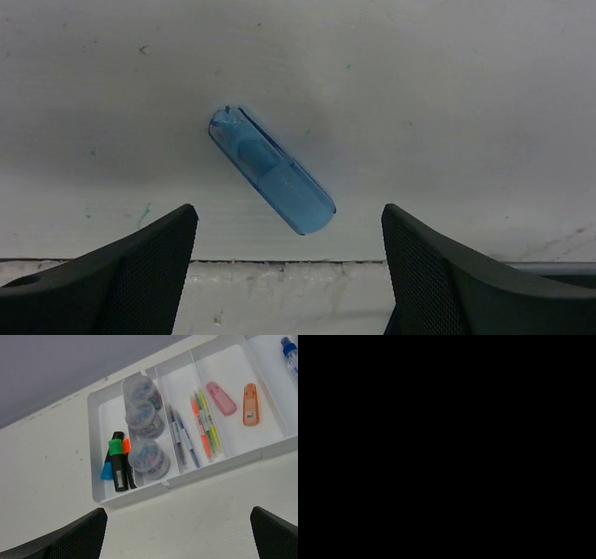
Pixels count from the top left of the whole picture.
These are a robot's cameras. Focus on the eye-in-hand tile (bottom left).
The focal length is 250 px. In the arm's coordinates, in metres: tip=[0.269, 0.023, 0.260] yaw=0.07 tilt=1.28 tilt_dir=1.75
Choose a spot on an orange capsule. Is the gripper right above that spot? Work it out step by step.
Orange capsule: pixel (249, 413)
Where the gripper would land: (236, 549)
Gap right in the picture: about 0.044 m
Gap up in the picture: about 0.224 m
Picture right, in the arm's axes = (cos(yaw), sin(yaw)) = (cos(0.07), sin(0.07)) = (0.998, 0.070)
Picture up, in the arm's axes = (-sin(yaw), cos(yaw)) = (-0.070, 0.998)
Move = gap right * picture right + gap up * picture up = 0.044 * (0.998, 0.070) + 0.224 * (-0.070, 0.998) = (0.028, 0.227) m
Target = tip + move = (0.269, 0.023) + (0.028, 0.227) = (0.297, 0.250) m
Distance to move = sqrt(0.028^2 + 0.227^2) = 0.229 m
Lined up (within 0.02 m)? 0.229 >= 0.02, so no
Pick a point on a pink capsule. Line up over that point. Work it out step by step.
Pink capsule: pixel (221, 398)
Where the gripper would land: (236, 549)
Gap right in the picture: about -0.004 m
Gap up in the picture: about 0.272 m
Picture right, in the arm's axes = (cos(yaw), sin(yaw)) = (cos(0.07), sin(0.07)) = (0.998, 0.070)
Picture up, in the arm's axes = (-sin(yaw), cos(yaw)) = (-0.070, 0.998)
Move = gap right * picture right + gap up * picture up = -0.004 * (0.998, 0.070) + 0.272 * (-0.070, 0.998) = (-0.023, 0.271) m
Target = tip + move = (0.269, 0.023) + (-0.023, 0.271) = (0.246, 0.294) m
Distance to move = sqrt((-0.023)^2 + 0.271^2) = 0.272 m
Lined up already (within 0.02 m)? 0.272 >= 0.02, so no
